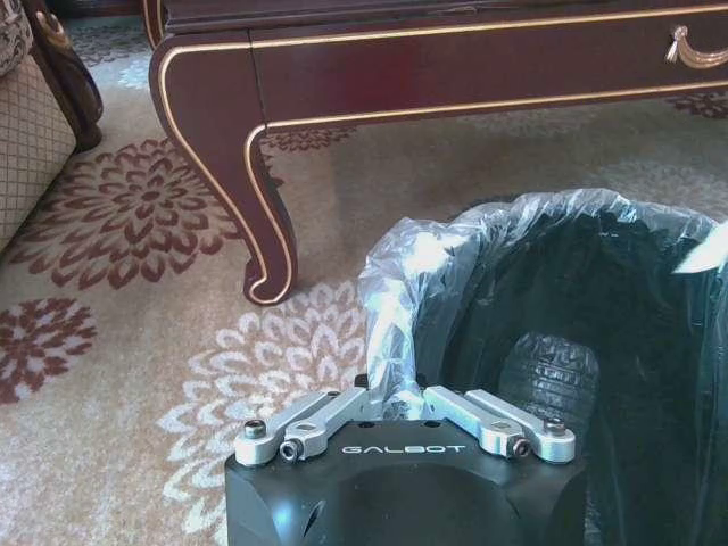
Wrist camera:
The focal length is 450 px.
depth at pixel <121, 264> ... 86.3 cm.
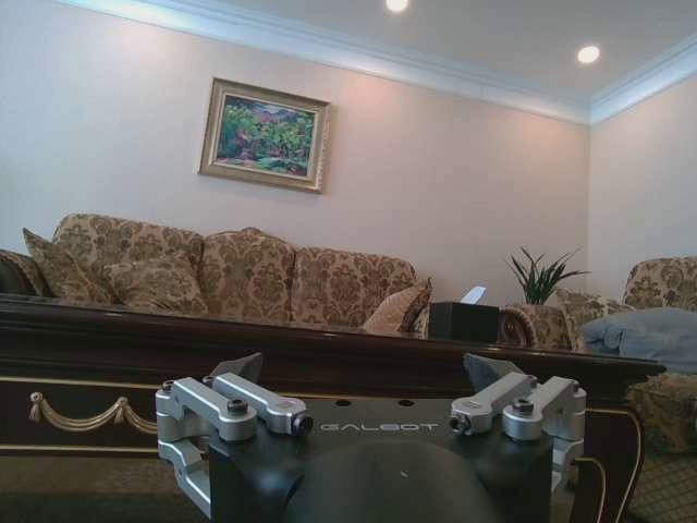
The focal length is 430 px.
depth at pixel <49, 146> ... 256.1 cm.
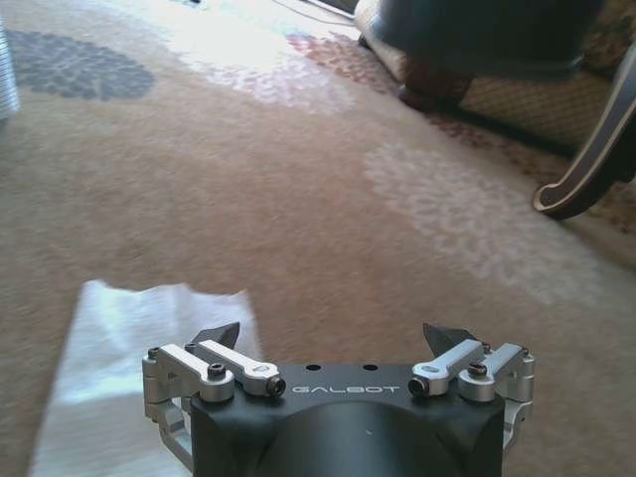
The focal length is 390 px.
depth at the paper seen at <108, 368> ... 28.8 cm.
